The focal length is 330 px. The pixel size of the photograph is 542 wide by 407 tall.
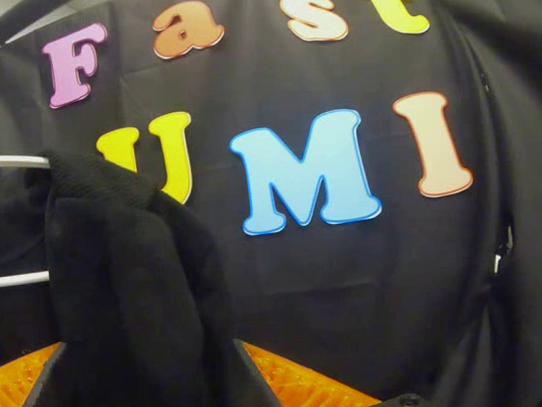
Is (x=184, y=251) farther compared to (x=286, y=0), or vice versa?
(x=286, y=0)

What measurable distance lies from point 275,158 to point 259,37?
42.5cm

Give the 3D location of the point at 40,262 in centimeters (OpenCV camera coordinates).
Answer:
(-15.0, 4.6, 17.3)

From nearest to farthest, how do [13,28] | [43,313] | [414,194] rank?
[13,28]
[43,313]
[414,194]

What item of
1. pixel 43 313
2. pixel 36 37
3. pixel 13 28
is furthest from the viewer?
pixel 36 37

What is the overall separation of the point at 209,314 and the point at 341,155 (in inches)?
25.28

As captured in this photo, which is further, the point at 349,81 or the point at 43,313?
the point at 349,81

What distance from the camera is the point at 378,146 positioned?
77.8 centimetres

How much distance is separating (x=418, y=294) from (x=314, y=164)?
0.450 m

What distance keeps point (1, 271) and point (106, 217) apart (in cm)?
9.1

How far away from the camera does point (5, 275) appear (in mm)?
160

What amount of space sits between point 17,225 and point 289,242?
66.4 centimetres

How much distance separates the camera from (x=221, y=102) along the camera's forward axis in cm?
85.4

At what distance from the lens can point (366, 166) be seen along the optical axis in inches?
30.63

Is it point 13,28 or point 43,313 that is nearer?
point 13,28

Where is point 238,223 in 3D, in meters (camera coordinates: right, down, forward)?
(-0.081, 0.056, 0.818)

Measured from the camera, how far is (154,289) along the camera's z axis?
189 mm

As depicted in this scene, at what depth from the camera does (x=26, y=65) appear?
2.871 feet

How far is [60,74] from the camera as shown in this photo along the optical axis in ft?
2.890

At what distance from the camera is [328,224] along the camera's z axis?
30.83 inches

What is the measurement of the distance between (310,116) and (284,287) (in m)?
0.483

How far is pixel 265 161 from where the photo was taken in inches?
32.38

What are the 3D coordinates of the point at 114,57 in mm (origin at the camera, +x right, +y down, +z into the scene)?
(-470, -560, 886)
